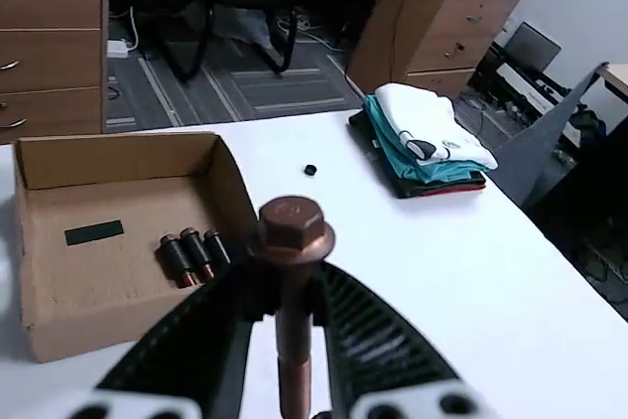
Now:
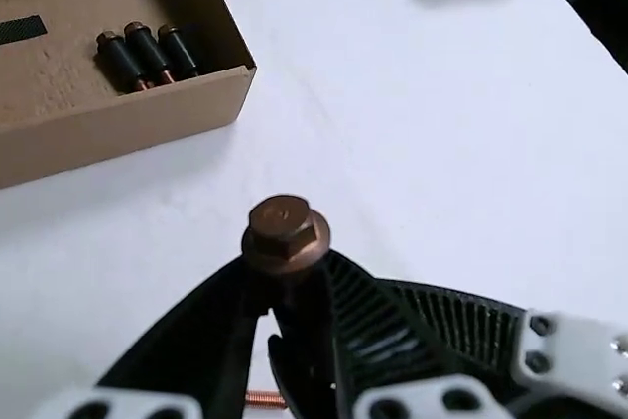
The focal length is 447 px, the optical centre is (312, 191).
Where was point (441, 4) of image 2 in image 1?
[420, 213]
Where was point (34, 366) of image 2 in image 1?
out of view
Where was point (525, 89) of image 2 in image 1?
[492, 283]
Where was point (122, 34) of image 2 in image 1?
[178, 236]
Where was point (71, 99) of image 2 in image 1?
[135, 284]
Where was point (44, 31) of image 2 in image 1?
[121, 232]
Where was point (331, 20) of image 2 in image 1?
[334, 224]
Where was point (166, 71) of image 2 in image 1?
[207, 265]
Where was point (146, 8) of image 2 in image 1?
[197, 217]
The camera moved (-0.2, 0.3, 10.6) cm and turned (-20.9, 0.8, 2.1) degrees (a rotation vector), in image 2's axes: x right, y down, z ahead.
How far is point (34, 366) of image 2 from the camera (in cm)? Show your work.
In image 1: out of view, so can't triangulate
Depth: about 25.0 cm
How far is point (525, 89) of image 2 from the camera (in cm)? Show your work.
In image 1: (492, 283)
Lens distortion: small
With the camera's turn undone = (492, 283) rotated by (20.9, -0.8, -2.1) degrees = (484, 112)
Disparity in x = 484 - 525 = -41 px
Pixels from centre = 484 - 312 = 172 px
Depth = (focal length * move right - pixels from centre * move ahead) / disparity = (447 * (-0.2) - 172 * 10.6) / (-41) = (-89.4 - 1823.2) / (-41) = -1912.6 / (-41) = 46.6 cm
